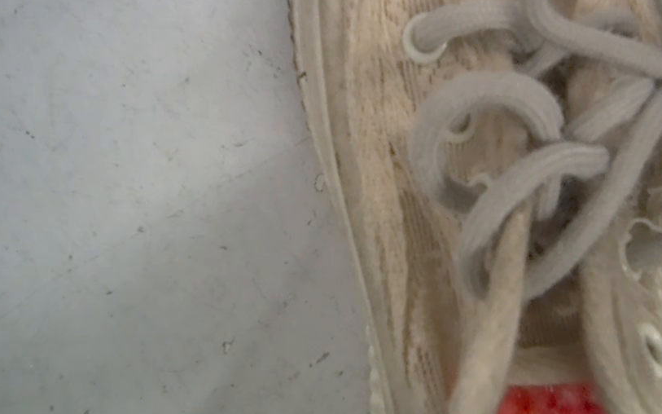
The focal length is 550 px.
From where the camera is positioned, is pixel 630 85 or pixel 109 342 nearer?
pixel 630 85

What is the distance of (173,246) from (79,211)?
0.85 inches

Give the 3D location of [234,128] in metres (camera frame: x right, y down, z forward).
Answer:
(-0.023, -0.019, 0.141)

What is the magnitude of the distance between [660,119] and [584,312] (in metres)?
0.034

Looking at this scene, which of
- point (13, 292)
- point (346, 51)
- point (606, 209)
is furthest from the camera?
point (13, 292)

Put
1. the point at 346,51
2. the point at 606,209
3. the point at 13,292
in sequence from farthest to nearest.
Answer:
the point at 13,292
the point at 346,51
the point at 606,209

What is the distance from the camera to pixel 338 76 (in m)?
0.106

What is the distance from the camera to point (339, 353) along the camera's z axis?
14.0cm

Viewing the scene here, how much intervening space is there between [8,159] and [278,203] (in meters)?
0.059

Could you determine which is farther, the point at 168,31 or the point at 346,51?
the point at 168,31

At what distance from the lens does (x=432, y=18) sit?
0.321 ft

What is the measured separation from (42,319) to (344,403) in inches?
2.71

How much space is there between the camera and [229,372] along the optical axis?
138mm

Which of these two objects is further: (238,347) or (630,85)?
(238,347)

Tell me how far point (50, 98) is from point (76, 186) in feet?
0.066

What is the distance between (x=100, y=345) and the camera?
0.136 m

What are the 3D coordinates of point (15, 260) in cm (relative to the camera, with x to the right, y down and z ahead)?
(-6.6, 1.0, 13.5)

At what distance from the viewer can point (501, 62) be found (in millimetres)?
100

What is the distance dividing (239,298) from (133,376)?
0.086 ft

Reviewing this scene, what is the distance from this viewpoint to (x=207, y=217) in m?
0.139

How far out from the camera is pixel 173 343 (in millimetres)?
137

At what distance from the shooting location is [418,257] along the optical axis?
98 millimetres

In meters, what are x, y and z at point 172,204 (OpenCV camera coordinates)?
(-0.036, -0.001, 0.139)
